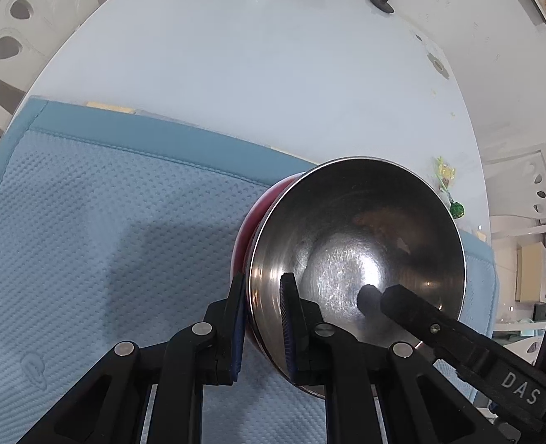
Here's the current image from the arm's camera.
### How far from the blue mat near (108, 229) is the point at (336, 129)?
25.0 centimeters.

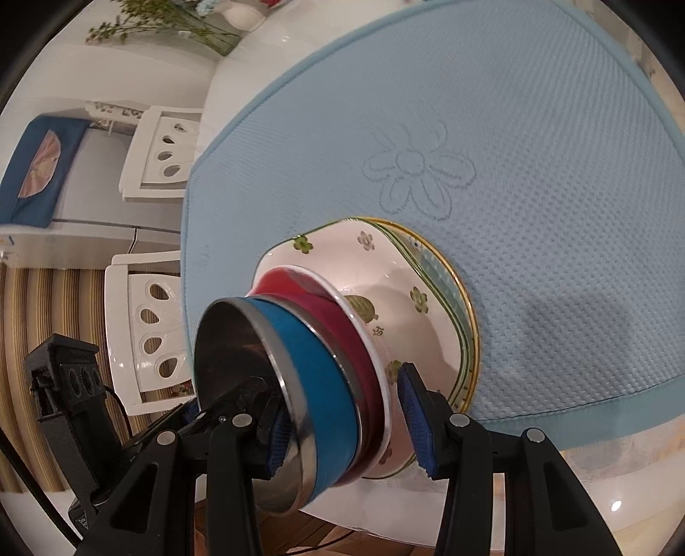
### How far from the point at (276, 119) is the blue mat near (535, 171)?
32.0 centimeters.

